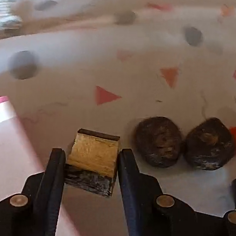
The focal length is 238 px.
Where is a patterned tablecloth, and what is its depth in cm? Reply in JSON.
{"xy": [169, 40], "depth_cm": 29.2}
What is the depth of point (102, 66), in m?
0.263
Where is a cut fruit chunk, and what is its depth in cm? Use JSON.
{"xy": [92, 161], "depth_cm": 11.5}
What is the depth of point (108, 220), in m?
0.163
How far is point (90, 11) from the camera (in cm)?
32.6
